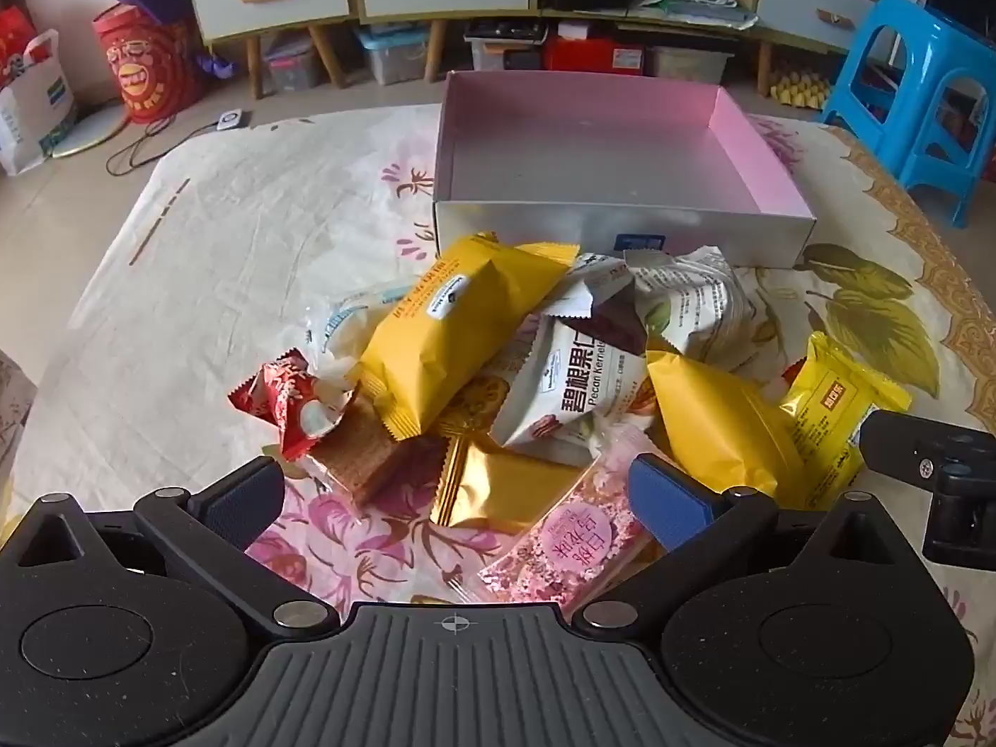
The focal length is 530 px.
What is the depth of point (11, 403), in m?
0.317
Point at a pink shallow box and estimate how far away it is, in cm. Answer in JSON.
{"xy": [604, 163], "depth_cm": 39.1}
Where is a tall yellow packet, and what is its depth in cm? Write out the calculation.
Location: (478, 291)
Endpoints: (375, 406), (522, 246)
Size in pixels = sqrt((522 - 375)^2 + (406 - 246)^2) = 217 px
True size: about 10.4 cm
Depth = focal length * true size / size in pixels = 530 * 10.4 / 217 = 25.4 cm
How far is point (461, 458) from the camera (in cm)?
23.5
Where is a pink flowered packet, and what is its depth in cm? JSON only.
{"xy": [589, 537], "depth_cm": 18.7}
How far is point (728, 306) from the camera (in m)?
0.235
